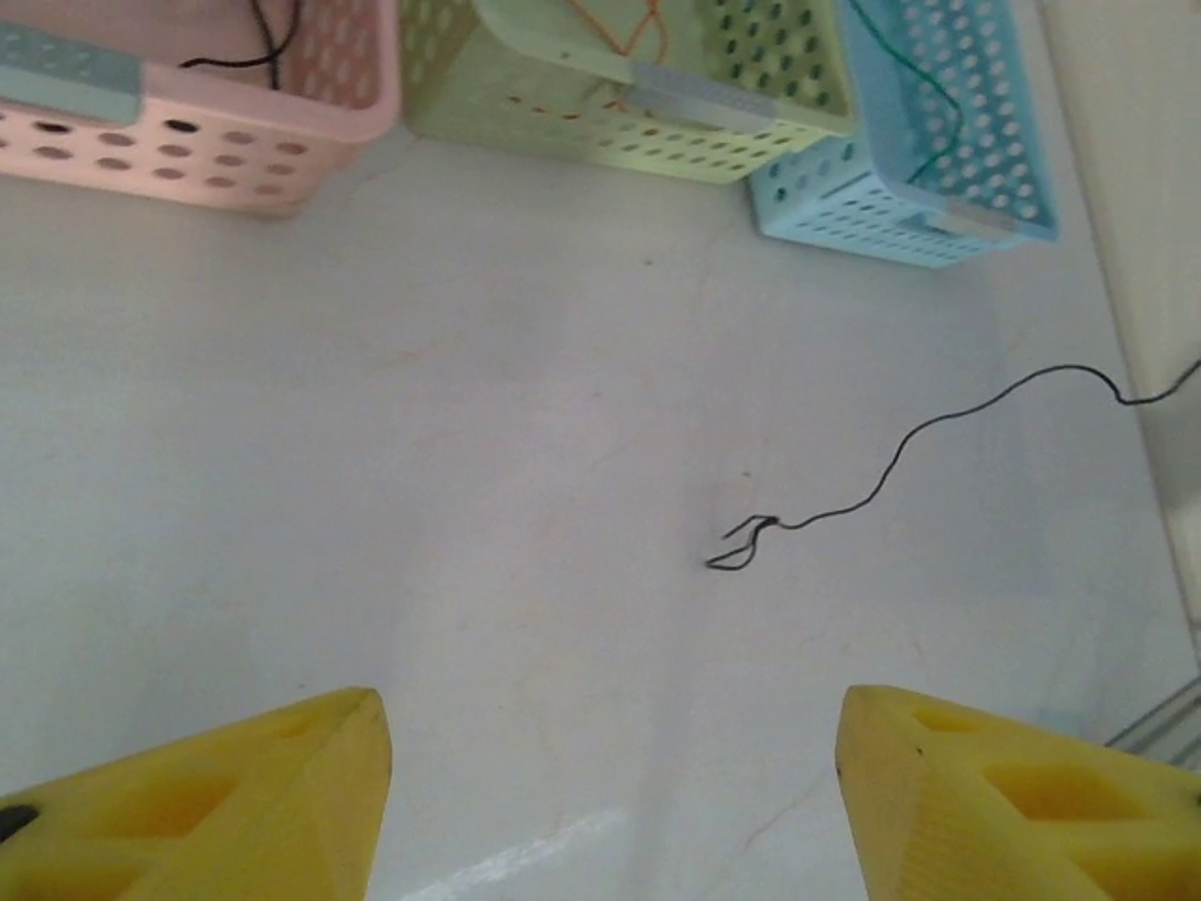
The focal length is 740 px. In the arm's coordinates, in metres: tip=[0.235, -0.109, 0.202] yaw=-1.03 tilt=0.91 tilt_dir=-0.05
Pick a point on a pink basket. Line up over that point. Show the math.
Pink basket: pixel (222, 141)
Spot straight below the gripper: (282, 681)
Gap right in the picture ≈ -0.044 m
Gap up in the picture ≈ 0.151 m
Picture right, in the arm's axes = (cos(yaw), sin(yaw)) = (cos(-1.03), sin(-1.03)) = (0.515, -0.857)
Picture up, in the arm's axes = (-sin(yaw), cos(yaw)) = (0.857, 0.515)
Move = gap right × picture right + gap up × picture up = -0.044 × (0.515, -0.857) + 0.151 × (0.857, 0.515) = (0.107, 0.115) m
New position = tip + move = (0.235, -0.109) + (0.107, 0.115) = (0.342, 0.006) m
Distance to move = √(0.107² + 0.115²) = 0.157 m
Lined up already (within 0.02 m)? 0.157 ≥ 0.02, so no
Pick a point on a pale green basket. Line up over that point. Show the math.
Pale green basket: pixel (539, 83)
Spot straight below the gripper: (282, 681)
Gap right in the picture ≈ 0.055 m
Gap up in the picture ≈ 0.216 m
Picture right, in the arm's axes = (cos(yaw), sin(yaw)) = (cos(-1.03), sin(-1.03)) = (0.515, -0.857)
Picture up, in the arm's axes = (-sin(yaw), cos(yaw)) = (0.857, 0.515)
Move = gap right × picture right + gap up × picture up = 0.055 × (0.515, -0.857) + 0.216 × (0.857, 0.515) = (0.213, 0.064) m
New position = tip + move = (0.235, -0.109) + (0.213, 0.064) = (0.448, -0.045) m
Distance to move = √(0.213² + 0.064²) = 0.222 m
Lined up already (within 0.02 m)? 0.222 ≥ 0.02, so no
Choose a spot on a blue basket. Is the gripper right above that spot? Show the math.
Blue basket: pixel (845, 196)
Spot straight below the gripper: (282, 681)
Gap right in the picture ≈ 0.228 m
Gap up in the picture ≈ 0.228 m
Picture right, in the arm's axes = (cos(yaw), sin(yaw)) = (cos(-1.03), sin(-1.03)) = (0.515, -0.857)
Picture up, in the arm's axes = (-sin(yaw), cos(yaw)) = (0.857, 0.515)
Move = gap right × picture right + gap up × picture up = 0.228 × (0.515, -0.857) + 0.228 × (0.857, 0.515) = (0.313, -0.078) m
New position = tip + move = (0.235, -0.109) + (0.313, -0.078) = (0.548, -0.187) m
Distance to move = √(0.313² + (-0.078)²) = 0.323 m
Lined up (within 0.02 m)? 0.323 ≥ 0.02, so no
